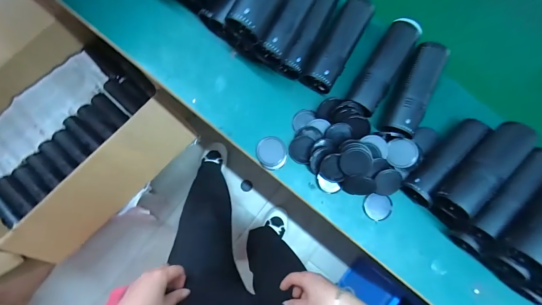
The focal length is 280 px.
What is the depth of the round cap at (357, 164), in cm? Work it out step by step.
Endpoints: (339, 162), (372, 162)
Actual size ~ 5.4 cm
Apparent size = 372 - 339 = 33 px
Depth = focal length * actual size / apparent size = 280 * 5.4 / 33 = 45.8 cm
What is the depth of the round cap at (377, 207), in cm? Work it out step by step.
Endpoints: (362, 206), (392, 206)
Actual size ~ 5.2 cm
Apparent size = 392 - 362 = 30 px
Depth = focal length * actual size / apparent size = 280 * 5.2 / 30 = 48.5 cm
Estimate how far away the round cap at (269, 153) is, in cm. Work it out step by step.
Endpoints: (271, 136), (271, 170)
Actual size ~ 5.9 cm
Apparent size = 170 - 136 = 34 px
Depth = focal length * actual size / apparent size = 280 * 5.9 / 34 = 48.6 cm
